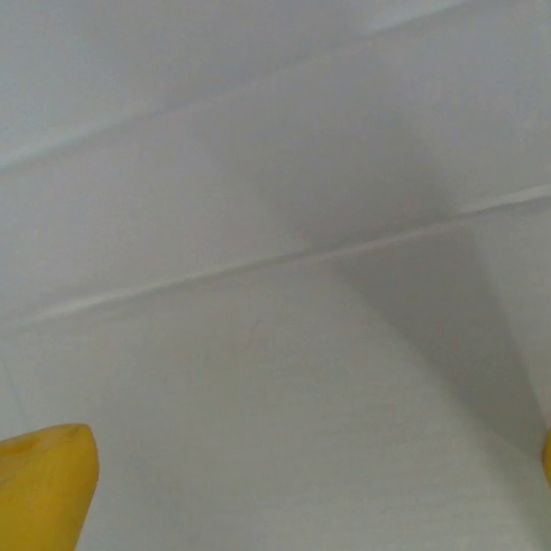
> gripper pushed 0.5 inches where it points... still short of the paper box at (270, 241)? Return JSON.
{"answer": true}
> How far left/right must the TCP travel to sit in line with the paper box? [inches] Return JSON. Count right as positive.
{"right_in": -0.4}
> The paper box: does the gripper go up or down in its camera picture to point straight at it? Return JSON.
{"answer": "up"}
